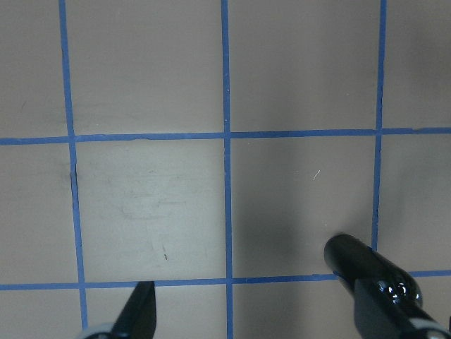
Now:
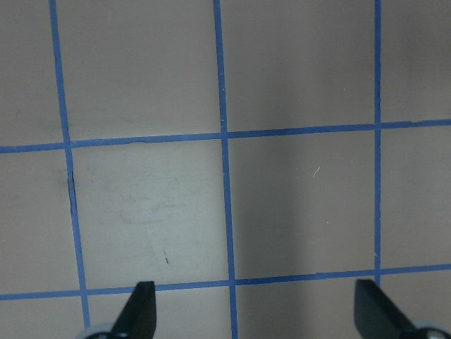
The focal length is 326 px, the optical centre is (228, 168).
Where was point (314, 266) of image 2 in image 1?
[311, 268]
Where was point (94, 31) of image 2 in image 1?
[102, 27]
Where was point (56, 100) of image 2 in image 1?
[61, 94]
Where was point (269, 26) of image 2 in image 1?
[275, 29]
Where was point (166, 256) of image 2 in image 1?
[165, 253]
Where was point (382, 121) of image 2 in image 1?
[383, 127]
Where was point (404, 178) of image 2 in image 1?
[402, 184]
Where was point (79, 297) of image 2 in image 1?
[77, 290]
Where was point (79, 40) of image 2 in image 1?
[87, 36]
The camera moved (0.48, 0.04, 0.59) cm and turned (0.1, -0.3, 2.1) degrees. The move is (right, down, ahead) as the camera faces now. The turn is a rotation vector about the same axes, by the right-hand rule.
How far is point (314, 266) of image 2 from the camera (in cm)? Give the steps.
Match in image 1: (311, 268)
Lens distortion: small
With the camera's turn undone = (311, 268) rotated by (-0.1, 0.3, -2.1) degrees = (316, 266)
Parallax in x = 316 - 314 = 2 px, too small to triangulate
Estimated depth: about 53.3 cm
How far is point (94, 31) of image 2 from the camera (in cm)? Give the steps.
Match in image 1: (102, 27)
Lens distortion: small
With the camera's turn undone = (102, 27) rotated by (-0.1, 0.3, -2.1) degrees = (99, 33)
Parallax in x = 99 - 94 = 5 px, too small to triangulate
Estimated depth: about 48.3 cm
